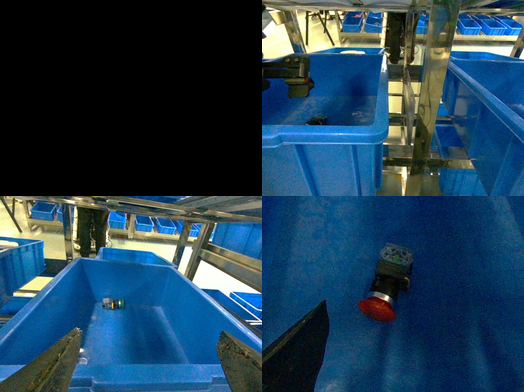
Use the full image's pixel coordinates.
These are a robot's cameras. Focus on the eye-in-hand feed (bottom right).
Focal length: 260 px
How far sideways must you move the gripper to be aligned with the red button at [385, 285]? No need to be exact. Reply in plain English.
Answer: Relative to the jaws, the side-to-side position of the red button at [385, 285] is 3cm left.
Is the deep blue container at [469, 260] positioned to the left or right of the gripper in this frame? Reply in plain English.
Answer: With respect to the fingers, the deep blue container at [469, 260] is located on the right.
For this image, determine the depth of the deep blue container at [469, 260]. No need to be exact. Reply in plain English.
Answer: The camera sees the deep blue container at [469, 260] at a depth of 32cm.
